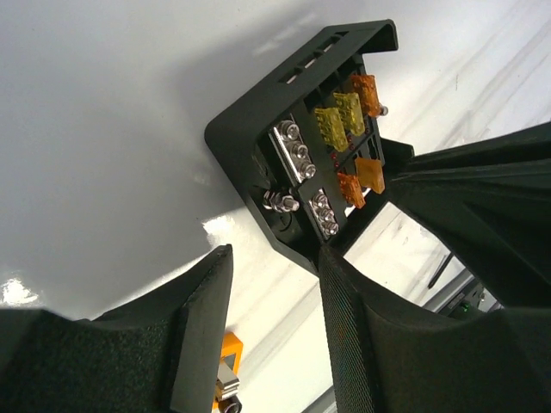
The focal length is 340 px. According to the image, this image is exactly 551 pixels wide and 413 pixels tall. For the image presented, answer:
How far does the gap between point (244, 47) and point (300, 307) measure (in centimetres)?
15.7

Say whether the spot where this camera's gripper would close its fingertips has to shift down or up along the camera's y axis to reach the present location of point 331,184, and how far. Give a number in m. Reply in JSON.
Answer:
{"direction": "up", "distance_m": 0.029}

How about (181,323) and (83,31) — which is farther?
(83,31)

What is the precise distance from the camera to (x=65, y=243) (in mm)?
113

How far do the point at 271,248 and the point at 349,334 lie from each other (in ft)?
0.337

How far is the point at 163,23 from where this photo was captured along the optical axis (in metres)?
0.111

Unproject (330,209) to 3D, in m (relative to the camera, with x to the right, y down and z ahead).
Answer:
(0.025, 0.001, 0.159)

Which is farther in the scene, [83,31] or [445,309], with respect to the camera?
[445,309]

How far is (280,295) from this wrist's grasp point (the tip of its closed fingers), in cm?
6.3

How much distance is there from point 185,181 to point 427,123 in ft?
0.656

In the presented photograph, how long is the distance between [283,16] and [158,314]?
127 millimetres

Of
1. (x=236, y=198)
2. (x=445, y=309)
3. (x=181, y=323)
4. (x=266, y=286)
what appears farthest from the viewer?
(x=445, y=309)

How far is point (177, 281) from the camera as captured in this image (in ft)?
0.328

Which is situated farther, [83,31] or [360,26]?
[360,26]

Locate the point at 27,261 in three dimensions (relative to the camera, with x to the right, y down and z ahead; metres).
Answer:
(-0.080, 0.017, 0.107)

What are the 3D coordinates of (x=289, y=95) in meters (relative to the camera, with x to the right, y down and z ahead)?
(0.005, -0.041, 0.124)

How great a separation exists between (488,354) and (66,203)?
0.390 ft

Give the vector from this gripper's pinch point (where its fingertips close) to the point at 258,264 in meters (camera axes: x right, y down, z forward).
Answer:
(-0.003, 0.012, 0.030)

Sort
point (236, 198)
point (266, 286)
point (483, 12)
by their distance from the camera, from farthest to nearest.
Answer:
point (483, 12), point (266, 286), point (236, 198)

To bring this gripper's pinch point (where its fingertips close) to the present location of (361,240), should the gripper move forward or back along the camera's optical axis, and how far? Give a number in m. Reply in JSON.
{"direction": "forward", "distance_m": 0.094}

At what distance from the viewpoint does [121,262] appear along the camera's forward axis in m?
0.129

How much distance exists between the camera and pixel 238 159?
12.7cm

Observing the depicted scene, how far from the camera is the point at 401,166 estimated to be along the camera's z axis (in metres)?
0.184

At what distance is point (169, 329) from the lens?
0.067 meters

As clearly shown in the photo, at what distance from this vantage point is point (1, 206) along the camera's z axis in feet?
0.323

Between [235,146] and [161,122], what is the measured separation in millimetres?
28

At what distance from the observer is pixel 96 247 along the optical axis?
12.1cm
